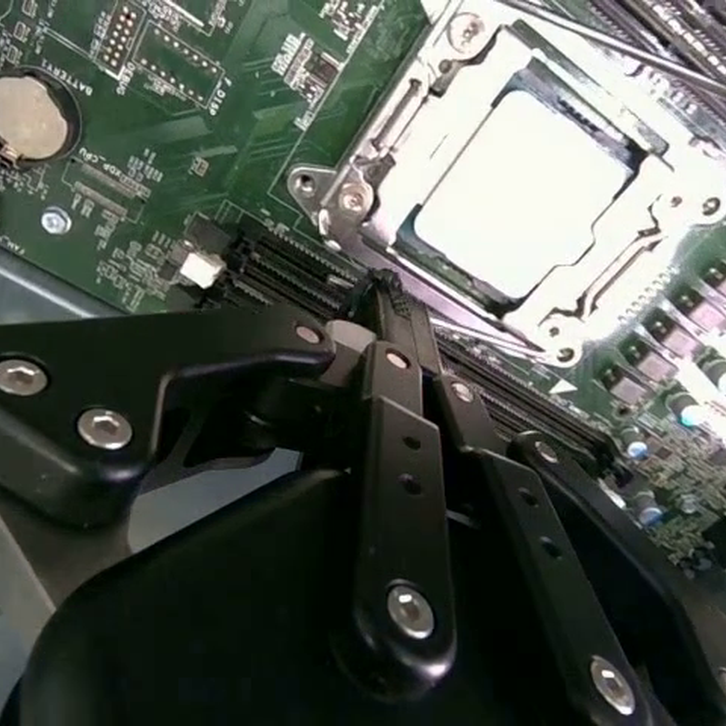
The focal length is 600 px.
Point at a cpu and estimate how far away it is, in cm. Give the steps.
Pixel: (522, 189)
Endpoints: (469, 275), (578, 126)
Apparent size = sqrt((578 - 469)^2 + (275 - 126)^2) = 185 px
Physical size ≈ 4.5 cm
Depth = focal length * physical size / apparent size = 600 * 4.5 / 185 = 14.6 cm
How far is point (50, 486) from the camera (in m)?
0.069
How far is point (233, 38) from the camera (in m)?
0.143
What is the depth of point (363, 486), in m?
0.081
